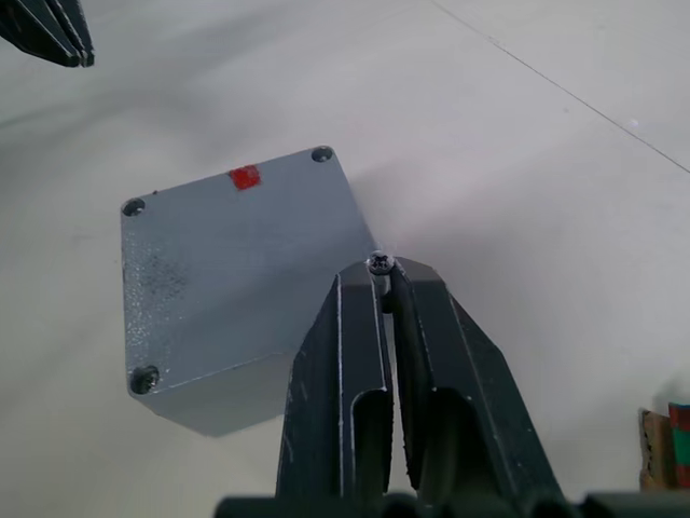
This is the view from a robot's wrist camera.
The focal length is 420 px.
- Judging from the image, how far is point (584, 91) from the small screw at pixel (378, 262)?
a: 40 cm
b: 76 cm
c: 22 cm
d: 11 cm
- c
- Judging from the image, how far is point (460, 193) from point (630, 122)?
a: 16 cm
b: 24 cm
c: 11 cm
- c
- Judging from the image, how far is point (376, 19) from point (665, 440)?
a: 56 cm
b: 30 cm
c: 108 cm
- b
